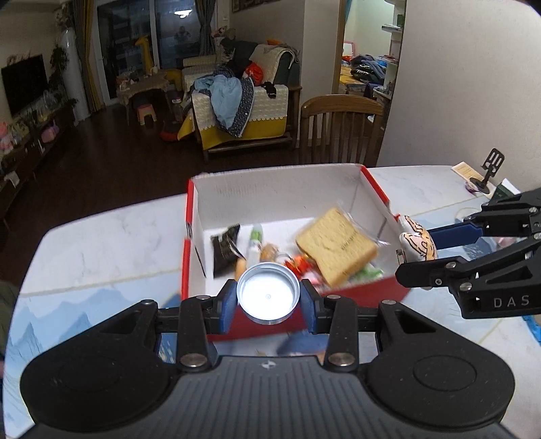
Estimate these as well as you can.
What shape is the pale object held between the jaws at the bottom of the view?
It is round, like a disc.
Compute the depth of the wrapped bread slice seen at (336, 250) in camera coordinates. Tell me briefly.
Roughly 0.325 m from the viewpoint.
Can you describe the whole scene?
A black gripper holds a pale object in front of an open white and red box on a light-coloured table, and the box has several small items inside. Another black robotic hand reaches in from the right holding something. Behind the table is a room with chairs, a dark floor and a doorway.
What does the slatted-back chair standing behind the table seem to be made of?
Brown wood
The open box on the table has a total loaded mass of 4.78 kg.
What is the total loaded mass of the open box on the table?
4.78 kg
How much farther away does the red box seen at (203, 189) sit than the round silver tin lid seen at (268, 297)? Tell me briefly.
Approximately 0.227 m.
